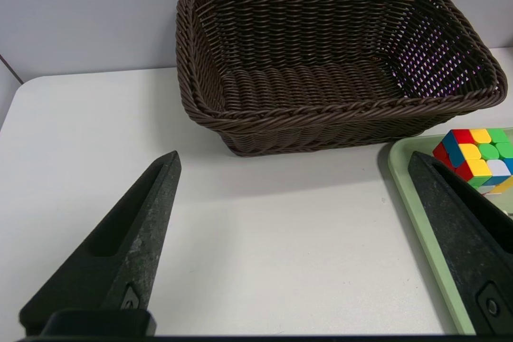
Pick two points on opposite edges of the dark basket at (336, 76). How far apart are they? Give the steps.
Real size ≈ 29.7 cm
Edges: (177, 78), (506, 78)
Apparent size = 506 - 177 = 329 px
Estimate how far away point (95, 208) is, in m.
0.30
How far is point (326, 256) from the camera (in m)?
0.29
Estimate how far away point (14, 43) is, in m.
0.36
